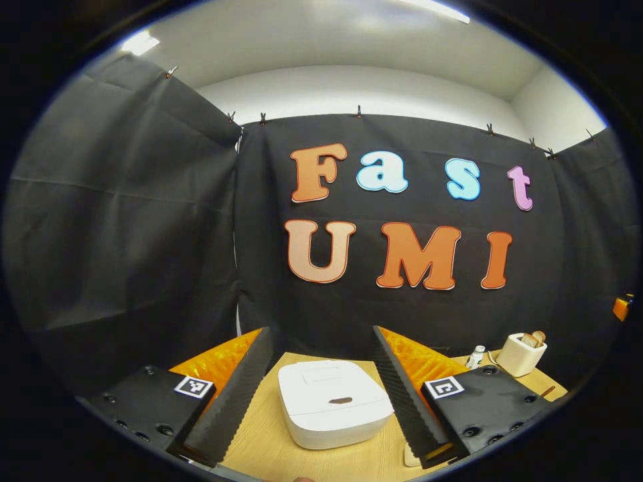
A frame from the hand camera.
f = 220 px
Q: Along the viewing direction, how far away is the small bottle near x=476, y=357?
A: approx. 18.2 in
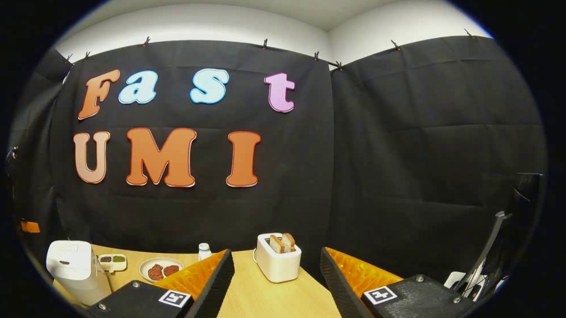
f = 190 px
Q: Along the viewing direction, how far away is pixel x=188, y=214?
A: approx. 30.5 in
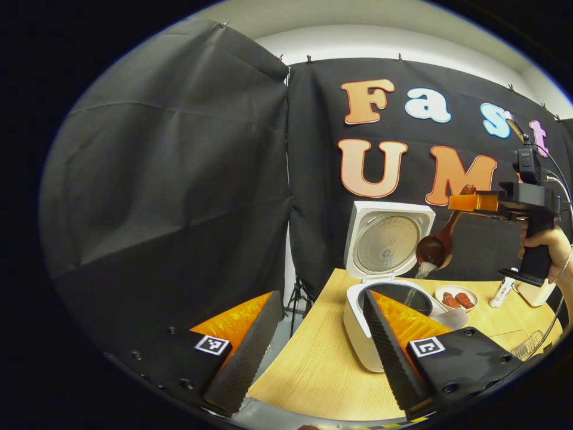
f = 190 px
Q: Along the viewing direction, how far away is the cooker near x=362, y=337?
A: approx. 11.6 in
